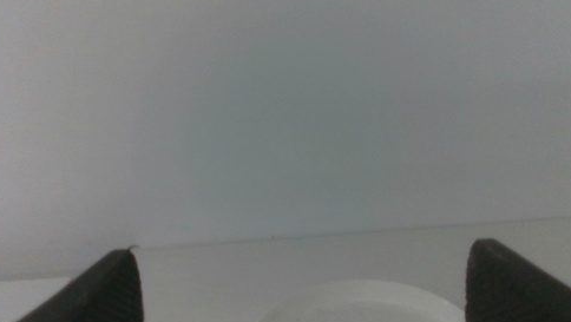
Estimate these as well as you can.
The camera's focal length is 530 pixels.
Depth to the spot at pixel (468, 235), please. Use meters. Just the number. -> 0.623
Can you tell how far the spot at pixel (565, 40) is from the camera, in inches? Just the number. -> 23.5
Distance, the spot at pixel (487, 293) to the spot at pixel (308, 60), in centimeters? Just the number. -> 51.2
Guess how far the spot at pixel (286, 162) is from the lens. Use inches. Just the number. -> 25.2
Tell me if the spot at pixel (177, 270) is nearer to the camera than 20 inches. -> No.
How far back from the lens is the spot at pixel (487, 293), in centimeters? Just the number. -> 10.7
